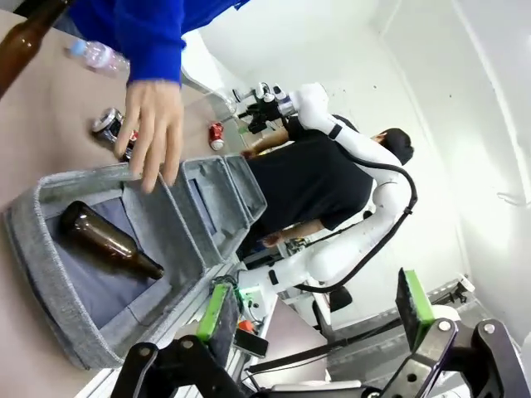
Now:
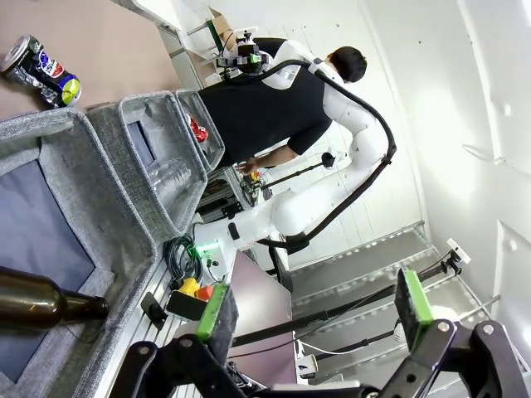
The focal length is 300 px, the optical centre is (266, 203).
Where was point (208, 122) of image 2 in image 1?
[252, 182]
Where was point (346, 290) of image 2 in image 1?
[389, 347]
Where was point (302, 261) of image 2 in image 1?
[347, 320]
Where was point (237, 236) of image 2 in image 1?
[276, 282]
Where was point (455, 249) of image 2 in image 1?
[461, 280]
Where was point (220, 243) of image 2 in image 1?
[260, 286]
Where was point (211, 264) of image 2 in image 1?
[252, 305]
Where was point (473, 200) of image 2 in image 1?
[511, 247]
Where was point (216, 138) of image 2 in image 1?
[259, 196]
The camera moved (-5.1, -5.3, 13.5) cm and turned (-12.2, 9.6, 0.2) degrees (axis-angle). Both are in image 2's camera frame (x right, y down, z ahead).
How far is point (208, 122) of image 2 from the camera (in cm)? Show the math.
In image 1: (252, 182)
Lens distortion: small
Without the rotation = (252, 182) rotated by (12.2, -9.6, -0.2) degrees = (199, 115)
Shift in x = 199 - 208 = -9 px, too small to triangulate
Estimated depth ≈ 97.3 cm
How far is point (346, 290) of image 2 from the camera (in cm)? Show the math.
In image 1: (389, 347)
Lens distortion: too large to triangulate
Estimated depth ≈ 349.7 cm
